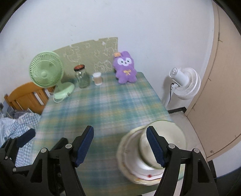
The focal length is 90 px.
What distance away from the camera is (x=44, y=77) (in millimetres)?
348

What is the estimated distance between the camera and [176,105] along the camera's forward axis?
1184 millimetres

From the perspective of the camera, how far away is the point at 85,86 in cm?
57.1

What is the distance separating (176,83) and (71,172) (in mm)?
788

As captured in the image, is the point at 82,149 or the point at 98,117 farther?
the point at 98,117

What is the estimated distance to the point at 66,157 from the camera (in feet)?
0.193

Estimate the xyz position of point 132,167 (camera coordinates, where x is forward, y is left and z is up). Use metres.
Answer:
(0.216, -0.036, -0.183)

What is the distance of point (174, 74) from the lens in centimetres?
57.5

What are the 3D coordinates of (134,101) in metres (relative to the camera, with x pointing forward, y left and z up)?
(0.470, -0.077, 0.007)

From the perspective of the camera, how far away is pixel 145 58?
64.0 cm

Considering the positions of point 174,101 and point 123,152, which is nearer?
point 123,152

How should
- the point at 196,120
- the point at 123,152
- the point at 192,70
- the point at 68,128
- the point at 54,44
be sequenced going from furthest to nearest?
the point at 196,120
the point at 192,70
the point at 54,44
the point at 68,128
the point at 123,152

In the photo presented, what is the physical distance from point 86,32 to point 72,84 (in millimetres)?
374

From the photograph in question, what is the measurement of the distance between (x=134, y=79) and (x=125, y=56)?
16.6cm

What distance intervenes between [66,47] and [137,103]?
0.588m

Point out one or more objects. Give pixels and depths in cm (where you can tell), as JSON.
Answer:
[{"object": "green-rimmed cream bowl", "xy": [168, 135], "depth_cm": 21.8}, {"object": "glass jar", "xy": [82, 78]}, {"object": "small cup", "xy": [97, 79], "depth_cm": 55.5}, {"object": "white floor fan", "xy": [184, 83], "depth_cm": 59.4}, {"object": "purple plush toy", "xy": [125, 70], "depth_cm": 54.8}, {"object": "wooden headboard", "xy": [25, 98]}]

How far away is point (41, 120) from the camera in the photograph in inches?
15.61
